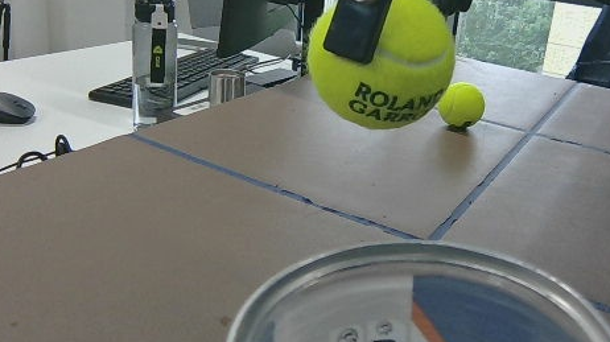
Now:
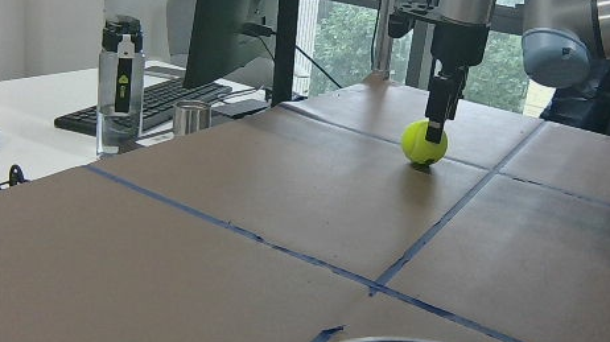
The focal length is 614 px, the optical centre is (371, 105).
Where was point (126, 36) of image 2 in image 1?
[158, 6]
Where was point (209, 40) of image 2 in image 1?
[240, 8]
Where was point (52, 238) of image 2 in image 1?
[106, 203]
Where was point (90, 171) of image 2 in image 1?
[135, 139]
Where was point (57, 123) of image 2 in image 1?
[91, 96]
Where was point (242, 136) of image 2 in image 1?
[278, 103]
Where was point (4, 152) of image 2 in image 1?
[44, 125]
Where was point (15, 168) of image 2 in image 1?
[60, 138]
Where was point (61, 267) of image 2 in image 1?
[119, 231]
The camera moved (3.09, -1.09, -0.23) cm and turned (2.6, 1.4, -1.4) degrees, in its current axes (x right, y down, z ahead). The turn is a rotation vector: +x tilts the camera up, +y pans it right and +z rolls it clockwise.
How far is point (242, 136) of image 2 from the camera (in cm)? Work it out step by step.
Match in image 1: (278, 103)
Lens distortion: small
With the camera's turn undone = (278, 103) rotated by (-2.6, -1.4, 1.4) degrees = (262, 128)
Parallax in x = 262 - 242 = 20 px
Pixels from centre = 262 - 371 = -109 px
Depth = (focal length · move right - pixels from centre · move ahead) / parallax = (614 · 3.09 - (-109) · (-0.23)) / 20 = (1897.26 - 25.07) / 20 = 1872.19 / 20 = 93.6 cm
